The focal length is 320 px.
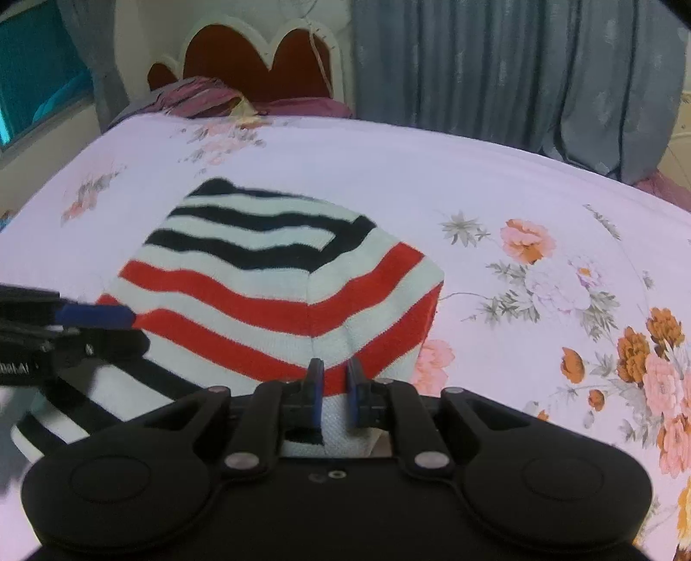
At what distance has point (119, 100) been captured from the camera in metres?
1.39

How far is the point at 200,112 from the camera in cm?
110.8

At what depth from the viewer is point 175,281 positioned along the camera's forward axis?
20.1cm

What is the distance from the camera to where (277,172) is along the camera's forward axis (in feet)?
1.15

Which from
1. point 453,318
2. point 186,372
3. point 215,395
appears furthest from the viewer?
point 453,318

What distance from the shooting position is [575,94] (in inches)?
33.80

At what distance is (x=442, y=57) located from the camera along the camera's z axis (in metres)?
1.03

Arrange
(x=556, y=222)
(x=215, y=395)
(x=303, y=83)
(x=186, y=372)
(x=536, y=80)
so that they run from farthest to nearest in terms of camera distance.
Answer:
(x=303, y=83)
(x=536, y=80)
(x=556, y=222)
(x=186, y=372)
(x=215, y=395)

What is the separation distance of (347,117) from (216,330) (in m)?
1.47

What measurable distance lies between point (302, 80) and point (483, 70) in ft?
2.84

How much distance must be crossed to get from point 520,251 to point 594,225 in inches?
5.06

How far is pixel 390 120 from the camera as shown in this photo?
1.33m

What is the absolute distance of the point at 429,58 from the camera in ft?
3.45

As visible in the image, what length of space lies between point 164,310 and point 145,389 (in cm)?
6.1

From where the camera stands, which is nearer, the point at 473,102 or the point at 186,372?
the point at 186,372

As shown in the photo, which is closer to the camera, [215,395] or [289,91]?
[215,395]

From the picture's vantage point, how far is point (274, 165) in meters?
0.36

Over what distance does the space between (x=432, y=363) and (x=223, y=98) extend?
1522 millimetres

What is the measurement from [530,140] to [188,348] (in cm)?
152.0

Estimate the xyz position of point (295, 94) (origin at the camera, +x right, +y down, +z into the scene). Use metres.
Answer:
(-0.234, -1.023, 1.401)

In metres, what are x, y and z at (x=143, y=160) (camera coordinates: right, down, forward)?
(-0.333, -0.225, 0.431)

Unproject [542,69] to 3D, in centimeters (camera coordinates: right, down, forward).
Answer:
(82.6, -92.5, 87.3)
